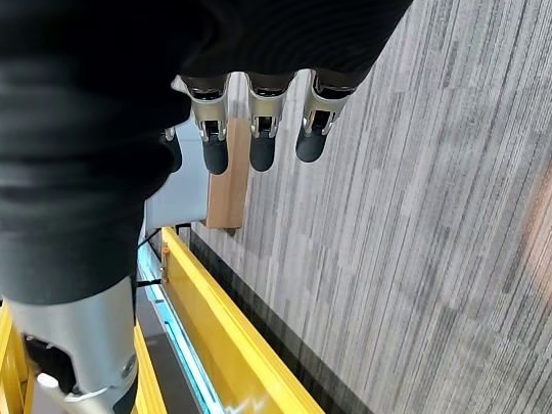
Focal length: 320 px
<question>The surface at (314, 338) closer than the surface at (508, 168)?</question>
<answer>No.</answer>
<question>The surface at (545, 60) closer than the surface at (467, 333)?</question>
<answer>Yes.</answer>
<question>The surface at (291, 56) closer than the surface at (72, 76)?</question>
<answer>No.</answer>
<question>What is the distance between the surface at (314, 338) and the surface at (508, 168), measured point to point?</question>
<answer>Roughly 0.641 meters.</answer>
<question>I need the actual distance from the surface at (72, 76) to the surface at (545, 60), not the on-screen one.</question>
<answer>Roughly 0.578 meters.</answer>
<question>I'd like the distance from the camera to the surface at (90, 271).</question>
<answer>Roughly 0.059 meters.</answer>
